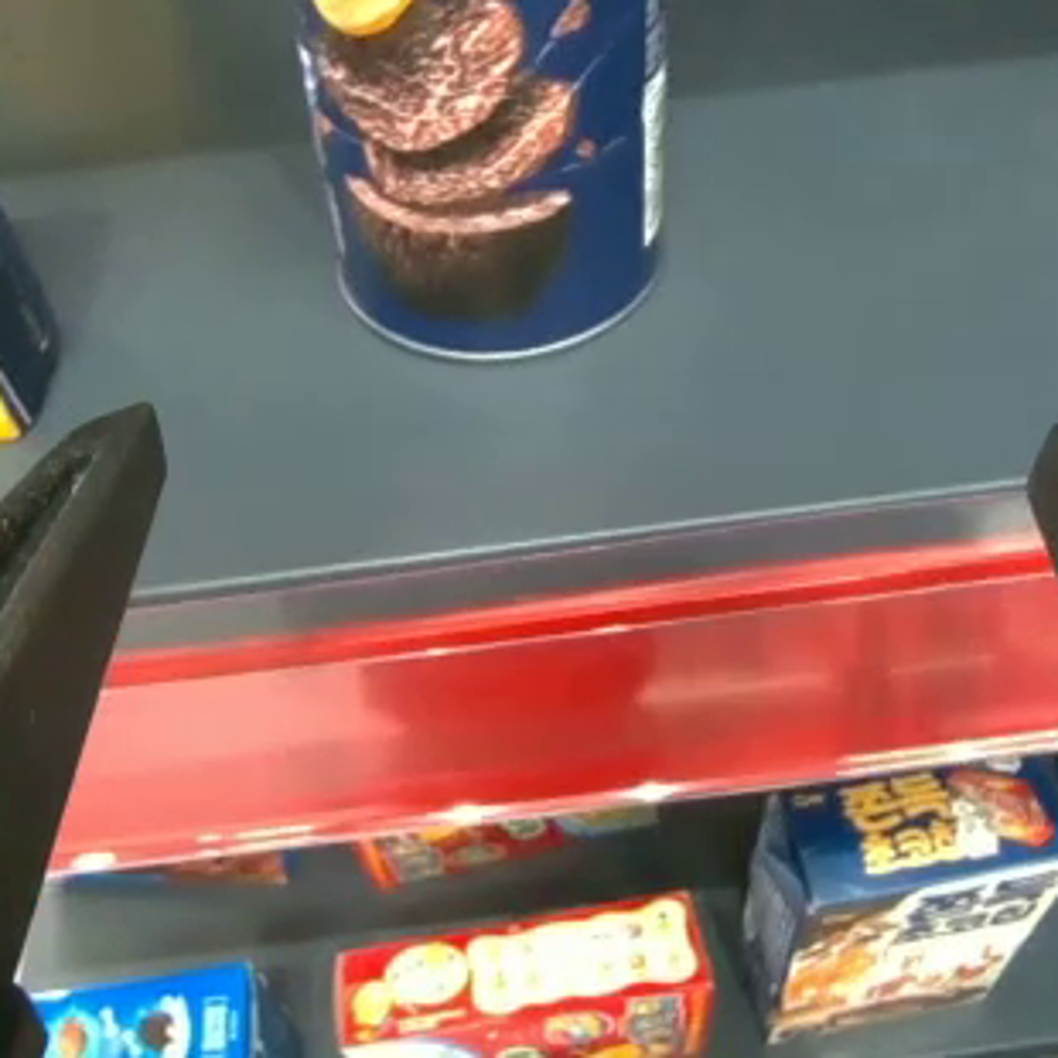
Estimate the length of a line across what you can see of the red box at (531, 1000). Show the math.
True span ~ 15.1 cm
Edge pixels: (338, 1034), (708, 969)
Span in pixels = sqrt((708 - 338)**2 + (1034 - 969)**2) = 376 px
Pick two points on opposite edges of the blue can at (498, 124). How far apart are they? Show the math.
True span ~ 6.0 cm
Edge pixels: (315, 124), (660, 124)
Span in pixels = 660 - 315 = 345 px
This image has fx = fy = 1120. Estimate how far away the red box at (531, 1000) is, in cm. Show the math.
Distance = focal length * true span / span in pixels = 1120 * 15.1 / 376 = 45.0 cm
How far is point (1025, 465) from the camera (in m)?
0.188
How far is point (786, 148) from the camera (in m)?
0.251
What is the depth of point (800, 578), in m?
0.181
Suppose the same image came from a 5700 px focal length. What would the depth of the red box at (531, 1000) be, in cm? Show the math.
Distance = focal length * true span / span in pixels = 5700 * 15.1 / 376 = 228.9 cm
